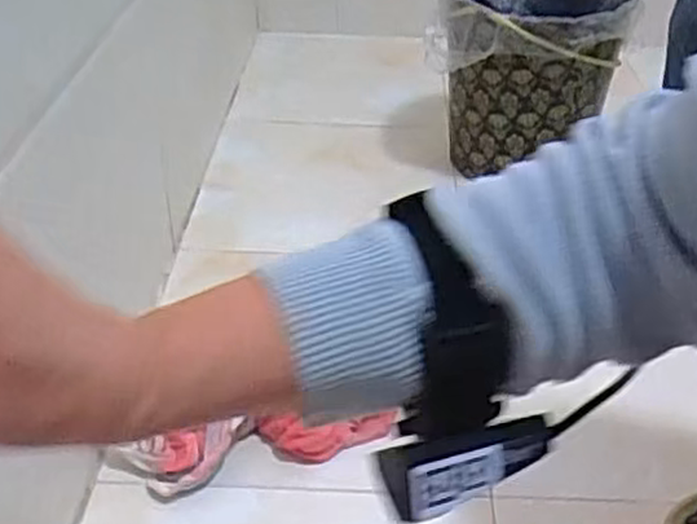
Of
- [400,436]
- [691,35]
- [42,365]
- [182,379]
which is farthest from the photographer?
[691,35]

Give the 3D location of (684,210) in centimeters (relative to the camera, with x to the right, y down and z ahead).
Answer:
(12.0, -1.9, 29.8)

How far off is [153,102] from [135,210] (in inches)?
10.68

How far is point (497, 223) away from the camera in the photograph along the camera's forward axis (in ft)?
1.061

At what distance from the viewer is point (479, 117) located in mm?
997

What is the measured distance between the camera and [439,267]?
31.9 cm

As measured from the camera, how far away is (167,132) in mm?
1145

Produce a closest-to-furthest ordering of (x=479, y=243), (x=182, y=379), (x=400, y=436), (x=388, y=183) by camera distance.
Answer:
(x=182, y=379), (x=479, y=243), (x=400, y=436), (x=388, y=183)

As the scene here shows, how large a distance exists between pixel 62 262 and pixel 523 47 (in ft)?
1.737

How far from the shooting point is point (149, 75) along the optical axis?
3.558ft

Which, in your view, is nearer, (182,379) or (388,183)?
(182,379)

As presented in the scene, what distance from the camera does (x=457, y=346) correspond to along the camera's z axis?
320mm

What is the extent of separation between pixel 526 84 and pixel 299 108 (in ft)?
1.300

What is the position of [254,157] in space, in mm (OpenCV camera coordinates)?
(-121, -136, 1090)

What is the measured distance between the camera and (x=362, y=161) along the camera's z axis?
3.639 feet

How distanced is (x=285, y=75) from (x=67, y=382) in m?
1.059

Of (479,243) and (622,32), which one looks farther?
(622,32)

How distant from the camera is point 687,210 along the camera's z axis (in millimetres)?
298

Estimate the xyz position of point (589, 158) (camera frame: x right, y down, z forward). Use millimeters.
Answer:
(94, -41, 328)

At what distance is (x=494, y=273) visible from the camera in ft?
1.038

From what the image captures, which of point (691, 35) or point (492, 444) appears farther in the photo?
point (691, 35)

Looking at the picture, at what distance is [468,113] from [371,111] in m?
0.226

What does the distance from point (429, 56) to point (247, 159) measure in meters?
0.268
